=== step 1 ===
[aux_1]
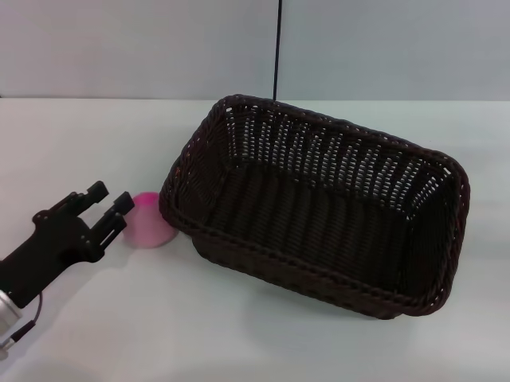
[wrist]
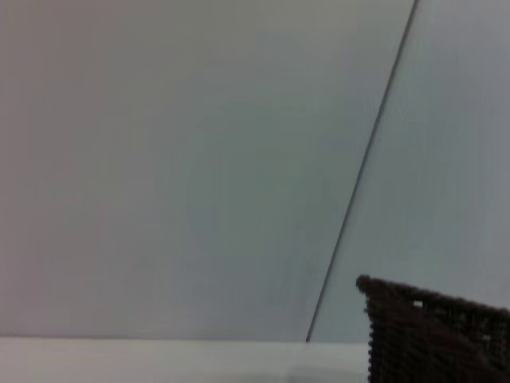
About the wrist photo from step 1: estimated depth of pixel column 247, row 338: 0.514 m.
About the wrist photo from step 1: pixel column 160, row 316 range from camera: 0.469 m.
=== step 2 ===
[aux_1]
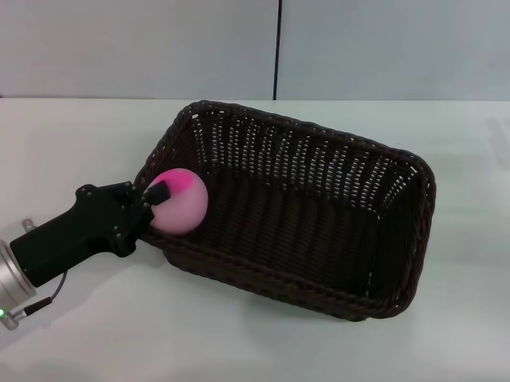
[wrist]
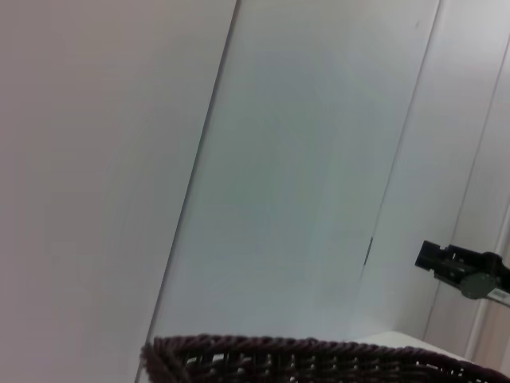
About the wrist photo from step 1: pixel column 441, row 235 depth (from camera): 0.564 m.
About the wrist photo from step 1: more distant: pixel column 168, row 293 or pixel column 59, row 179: Pixel column 168, row 293.
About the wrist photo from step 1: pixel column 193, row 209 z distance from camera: 0.446 m.
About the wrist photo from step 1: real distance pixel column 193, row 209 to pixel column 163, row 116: 0.090 m.
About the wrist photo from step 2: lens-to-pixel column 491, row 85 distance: 0.857 m.
